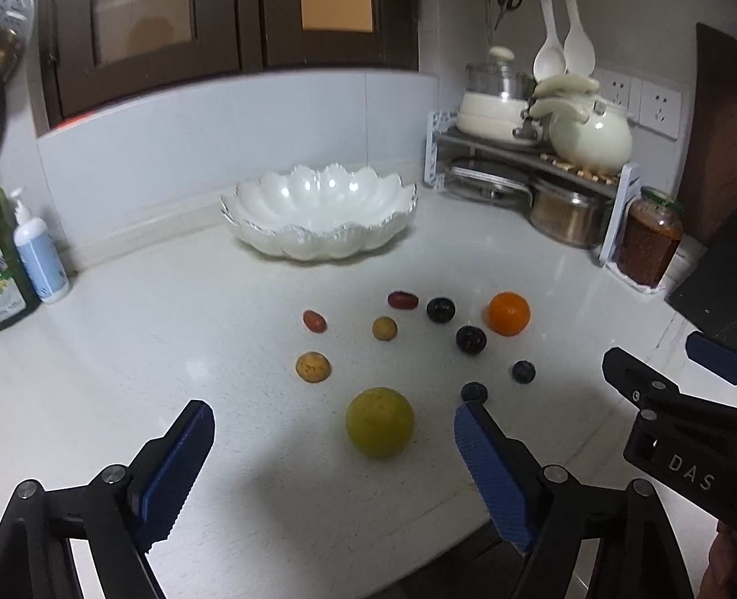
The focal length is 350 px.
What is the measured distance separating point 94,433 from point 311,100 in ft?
1.90

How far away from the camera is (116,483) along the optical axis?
0.06m

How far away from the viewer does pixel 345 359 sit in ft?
0.99

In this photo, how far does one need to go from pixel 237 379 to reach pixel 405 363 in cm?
14.7

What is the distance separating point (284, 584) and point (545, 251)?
532 mm

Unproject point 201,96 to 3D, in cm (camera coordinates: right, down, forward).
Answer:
(-25.3, -32.4, 42.8)

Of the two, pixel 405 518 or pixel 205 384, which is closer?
pixel 405 518

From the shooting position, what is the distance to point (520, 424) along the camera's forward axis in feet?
0.81

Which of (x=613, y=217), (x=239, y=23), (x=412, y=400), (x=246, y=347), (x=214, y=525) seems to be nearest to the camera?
(x=214, y=525)

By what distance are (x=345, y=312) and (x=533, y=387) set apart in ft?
0.66

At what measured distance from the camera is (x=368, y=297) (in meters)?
0.38

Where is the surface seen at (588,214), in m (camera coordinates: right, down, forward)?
(0.361, -0.138, 0.468)

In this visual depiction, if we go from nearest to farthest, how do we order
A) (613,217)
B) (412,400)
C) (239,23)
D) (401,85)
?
(412,400) → (613,217) → (239,23) → (401,85)

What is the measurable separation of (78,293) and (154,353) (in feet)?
0.79

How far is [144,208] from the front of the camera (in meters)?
0.47

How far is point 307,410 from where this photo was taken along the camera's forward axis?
0.26 meters

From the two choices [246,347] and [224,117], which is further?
[224,117]

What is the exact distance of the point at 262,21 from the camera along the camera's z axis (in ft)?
1.49

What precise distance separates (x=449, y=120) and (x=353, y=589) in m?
0.73

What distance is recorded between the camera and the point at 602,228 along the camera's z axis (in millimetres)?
488

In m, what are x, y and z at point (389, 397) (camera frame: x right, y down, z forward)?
(0.014, 0.064, 0.219)

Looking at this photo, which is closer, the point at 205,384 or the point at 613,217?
the point at 205,384

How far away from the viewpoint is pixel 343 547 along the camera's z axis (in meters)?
0.17
